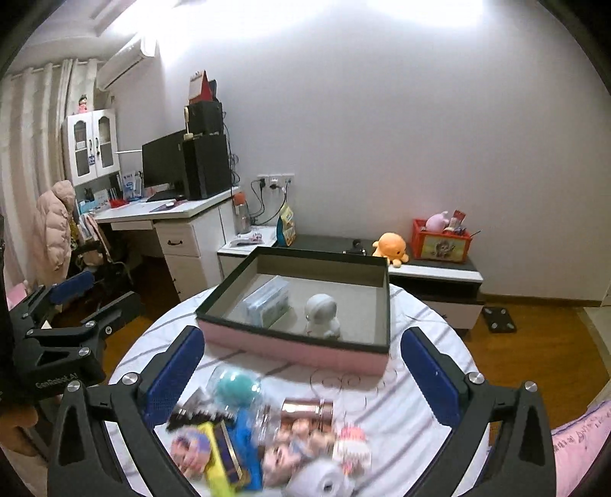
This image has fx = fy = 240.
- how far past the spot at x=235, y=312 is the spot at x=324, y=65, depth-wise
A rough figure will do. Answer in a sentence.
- The depth offset of the spot at x=324, y=65 relative to the spot at x=235, y=312 is 22 inches.
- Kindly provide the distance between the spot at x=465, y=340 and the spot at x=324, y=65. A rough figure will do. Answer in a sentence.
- The 3D distance between the spot at x=465, y=340 and the spot at x=324, y=65 comes to 69 inches.
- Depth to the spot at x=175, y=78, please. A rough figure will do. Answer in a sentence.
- The spot at x=175, y=78 is at a depth of 46 inches.
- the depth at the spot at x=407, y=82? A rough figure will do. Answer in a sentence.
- In this image, the depth of the spot at x=407, y=82 is roughly 35 inches.
